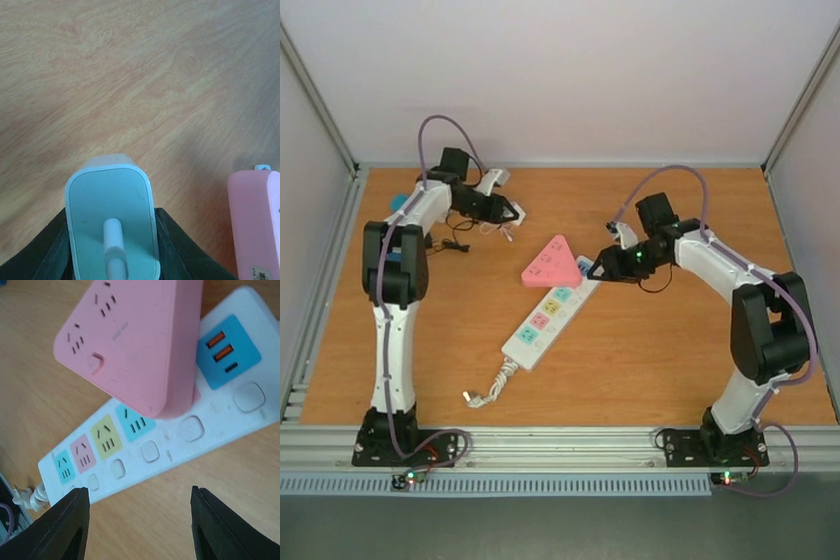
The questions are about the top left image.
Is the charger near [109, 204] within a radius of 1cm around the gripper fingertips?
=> No.
